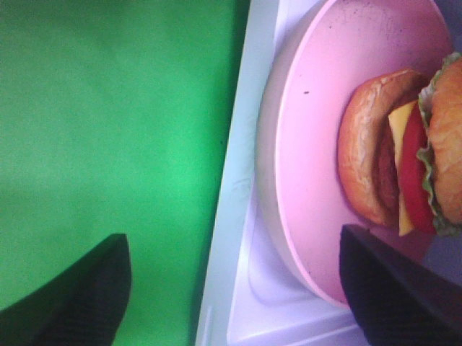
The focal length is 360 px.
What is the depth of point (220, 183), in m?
0.25
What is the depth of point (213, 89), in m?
0.23
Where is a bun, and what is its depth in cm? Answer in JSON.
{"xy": [379, 95], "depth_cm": 21.8}
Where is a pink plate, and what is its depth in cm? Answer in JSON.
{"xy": [347, 42], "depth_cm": 22.2}
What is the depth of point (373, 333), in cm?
9.7
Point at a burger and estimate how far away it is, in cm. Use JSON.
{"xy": [400, 140], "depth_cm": 20.0}
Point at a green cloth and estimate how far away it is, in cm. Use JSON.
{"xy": [118, 88], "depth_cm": 19.7}
